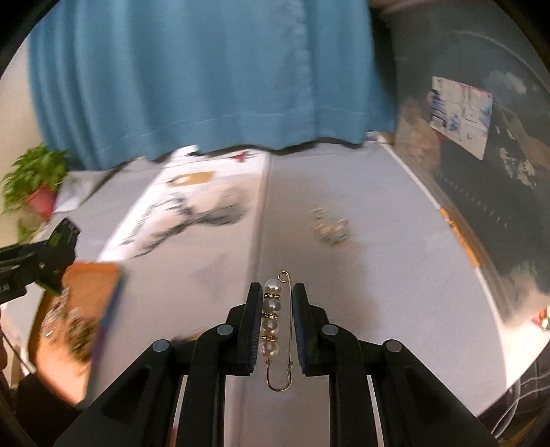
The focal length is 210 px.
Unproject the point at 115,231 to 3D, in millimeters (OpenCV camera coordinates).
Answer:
(-349, -4, 366)

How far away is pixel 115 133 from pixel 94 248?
45.5 centimetres

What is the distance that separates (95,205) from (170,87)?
42.0 centimetres

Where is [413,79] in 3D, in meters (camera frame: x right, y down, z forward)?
(0.311, -0.348, 0.306)

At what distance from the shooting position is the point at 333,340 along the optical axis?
0.067m

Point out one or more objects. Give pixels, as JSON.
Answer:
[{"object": "tray", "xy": [89, 285]}]

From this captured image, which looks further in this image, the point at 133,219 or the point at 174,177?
the point at 174,177

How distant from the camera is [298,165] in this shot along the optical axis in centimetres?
47.9

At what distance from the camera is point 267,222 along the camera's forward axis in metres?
0.342

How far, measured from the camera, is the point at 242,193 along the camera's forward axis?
0.411 meters

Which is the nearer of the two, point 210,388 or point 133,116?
point 210,388

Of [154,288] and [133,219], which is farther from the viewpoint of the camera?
[133,219]

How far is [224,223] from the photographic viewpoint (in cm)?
34.9

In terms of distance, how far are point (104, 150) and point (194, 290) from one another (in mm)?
674

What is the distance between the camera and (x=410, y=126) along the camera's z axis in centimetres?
39.7

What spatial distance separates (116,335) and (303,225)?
0.330 meters

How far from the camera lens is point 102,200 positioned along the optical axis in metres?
0.482

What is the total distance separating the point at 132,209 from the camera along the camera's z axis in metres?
0.419
